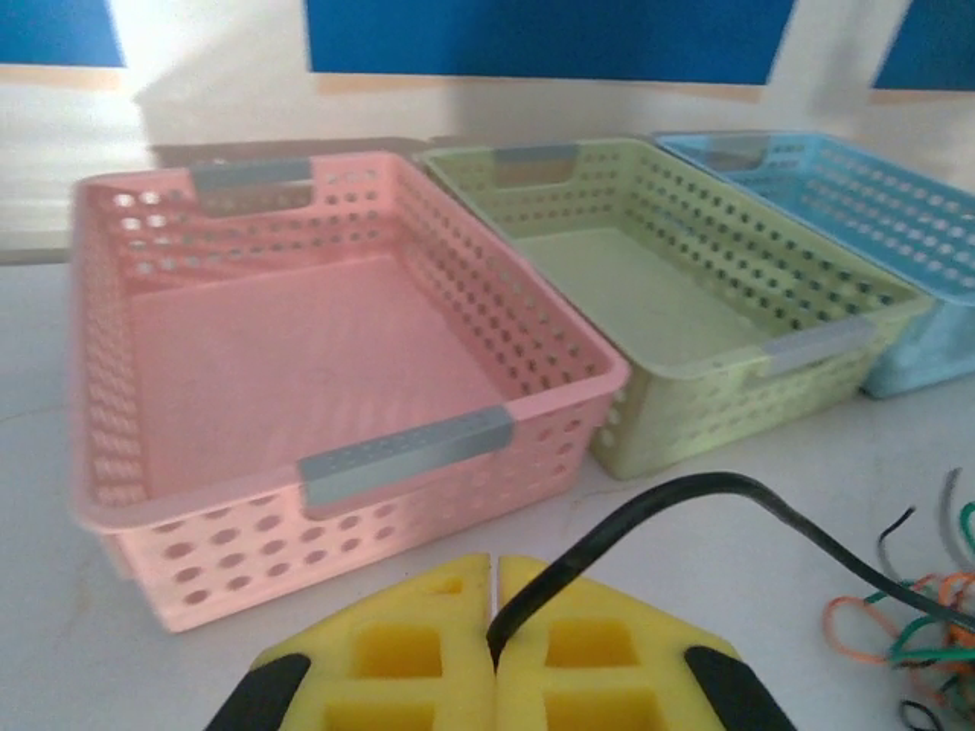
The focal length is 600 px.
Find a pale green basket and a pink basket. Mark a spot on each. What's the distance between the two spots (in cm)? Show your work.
Pale green basket: pixel (750, 323), depth ~ 44.8 cm
Pink basket: pixel (329, 379), depth ~ 35.7 cm
Offset across the image ~ 29.4 cm
Depth offset = 44.8 - 35.7 = 9.1 cm
Straight-line distance = sqrt(offset across the image**2 + depth offset**2) = sqrt(29.4**2 + 9.1**2) = 30.8 cm
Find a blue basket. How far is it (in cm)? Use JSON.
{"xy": [902, 220], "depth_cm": 53.7}
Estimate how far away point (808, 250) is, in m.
0.400
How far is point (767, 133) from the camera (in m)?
0.581
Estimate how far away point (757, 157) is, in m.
0.586
